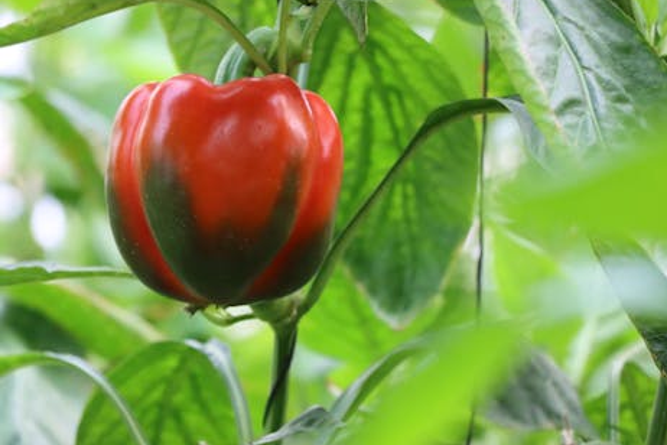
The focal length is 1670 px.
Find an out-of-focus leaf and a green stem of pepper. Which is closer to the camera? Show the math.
Out-of-focus leaf: pixel (373, 148), depth ≈ 67.9 cm
Green stem of pepper: pixel (387, 182), depth ≈ 56.5 cm
Comparison: 56.5 < 67.9
Closer to the camera: green stem of pepper
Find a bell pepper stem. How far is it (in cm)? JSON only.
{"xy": [279, 383], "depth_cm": 58.4}
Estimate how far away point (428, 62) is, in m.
0.665
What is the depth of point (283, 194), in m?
0.513
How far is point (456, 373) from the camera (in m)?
0.266
